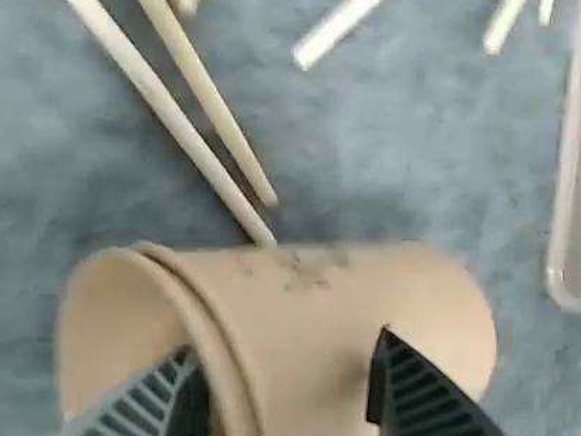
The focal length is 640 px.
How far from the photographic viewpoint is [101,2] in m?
0.191

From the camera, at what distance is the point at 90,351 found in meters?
0.167

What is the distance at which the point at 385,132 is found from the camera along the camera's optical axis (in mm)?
222

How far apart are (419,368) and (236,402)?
36 millimetres

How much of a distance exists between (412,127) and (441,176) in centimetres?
2.1

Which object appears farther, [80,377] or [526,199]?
[526,199]

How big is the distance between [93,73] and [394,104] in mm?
99

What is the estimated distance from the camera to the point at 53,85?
0.606ft

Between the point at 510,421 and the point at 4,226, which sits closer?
the point at 4,226

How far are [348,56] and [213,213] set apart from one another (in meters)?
0.070

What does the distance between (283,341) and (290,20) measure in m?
0.115

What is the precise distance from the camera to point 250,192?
208 mm

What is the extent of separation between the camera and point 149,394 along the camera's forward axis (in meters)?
0.107

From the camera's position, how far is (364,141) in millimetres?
220

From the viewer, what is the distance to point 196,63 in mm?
196

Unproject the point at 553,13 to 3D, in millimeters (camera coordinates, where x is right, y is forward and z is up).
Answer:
(96, 244, 75)

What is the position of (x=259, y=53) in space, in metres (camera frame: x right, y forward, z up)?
(-0.010, 0.208, 0.052)

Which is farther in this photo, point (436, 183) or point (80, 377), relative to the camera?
point (436, 183)

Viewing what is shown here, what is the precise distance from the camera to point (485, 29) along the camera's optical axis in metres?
0.234

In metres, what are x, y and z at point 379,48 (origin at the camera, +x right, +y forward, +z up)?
(0.030, 0.221, 0.057)

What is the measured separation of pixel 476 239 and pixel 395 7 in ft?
0.289
